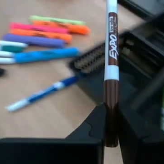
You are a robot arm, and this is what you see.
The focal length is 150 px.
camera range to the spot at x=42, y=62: 30.3 centimeters
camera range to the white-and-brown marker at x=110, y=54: 11.3 centimeters
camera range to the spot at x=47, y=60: 30.7 centimeters
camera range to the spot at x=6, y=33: 34.4 centimeters
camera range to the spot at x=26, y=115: 23.7 centimeters
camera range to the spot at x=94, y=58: 26.6 centimeters
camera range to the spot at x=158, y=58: 25.4 centimeters
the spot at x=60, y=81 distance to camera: 26.7 centimeters
